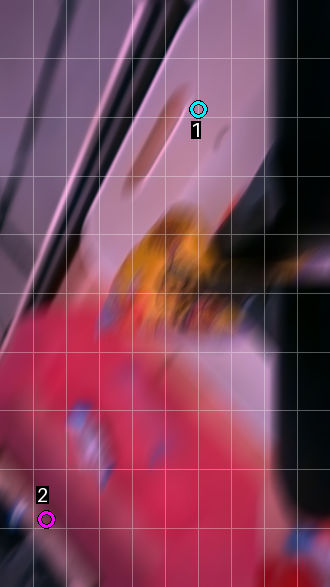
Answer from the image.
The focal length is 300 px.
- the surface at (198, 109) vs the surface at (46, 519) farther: The surface at (46, 519)
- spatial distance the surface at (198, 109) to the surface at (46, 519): 21.5 inches
